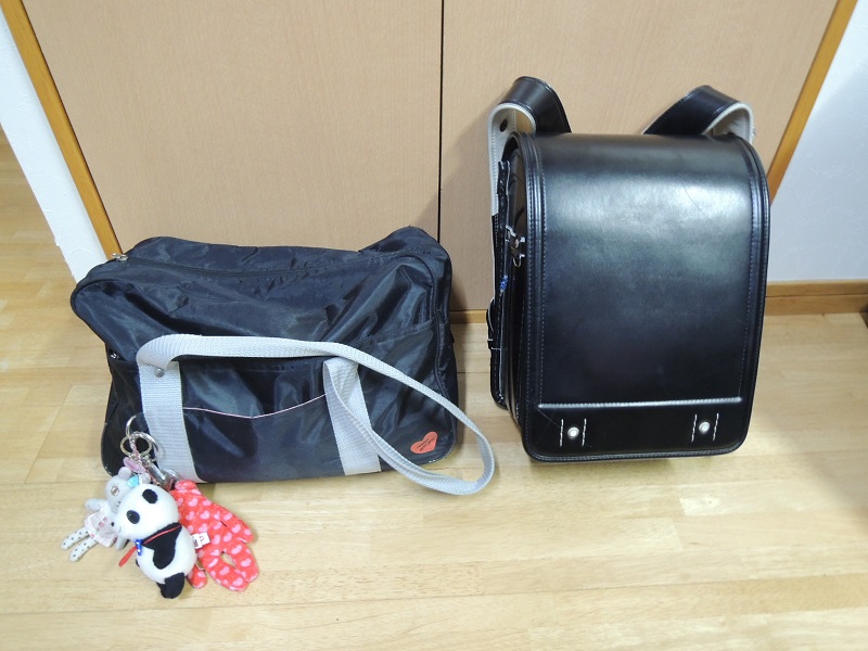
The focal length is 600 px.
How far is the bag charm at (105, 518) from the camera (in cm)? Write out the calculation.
Edges: (127, 466), (72, 562)
Real size ≈ 11.8 cm
Size in pixels = √((127 - 72)² + (562 - 466)²) = 111 px
Depth = focal length · real size / size in pixels = 600 · 11.8 / 111 = 63.8 cm
